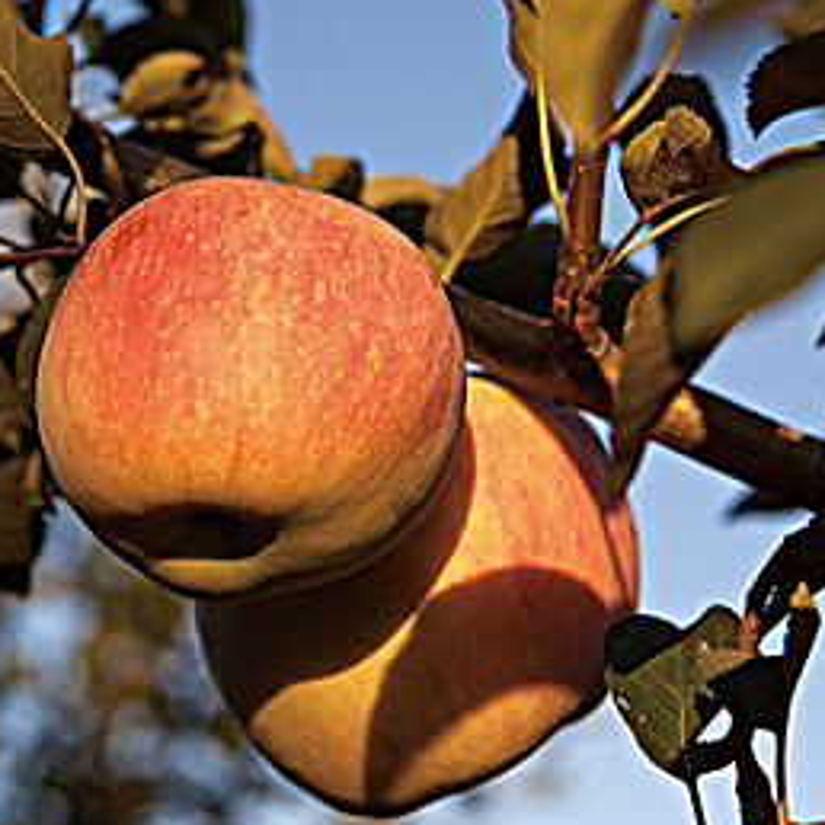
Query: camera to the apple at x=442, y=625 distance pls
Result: Maybe 53.6 centimeters.
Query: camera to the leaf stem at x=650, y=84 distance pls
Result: Maybe 45.2 centimeters.
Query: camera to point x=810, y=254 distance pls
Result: Maybe 30.2 centimeters.
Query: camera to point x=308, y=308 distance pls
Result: Maybe 45.4 centimeters.
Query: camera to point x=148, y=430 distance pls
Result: Maybe 44.7 centimeters.
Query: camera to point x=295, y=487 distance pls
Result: Maybe 45.5 centimeters.
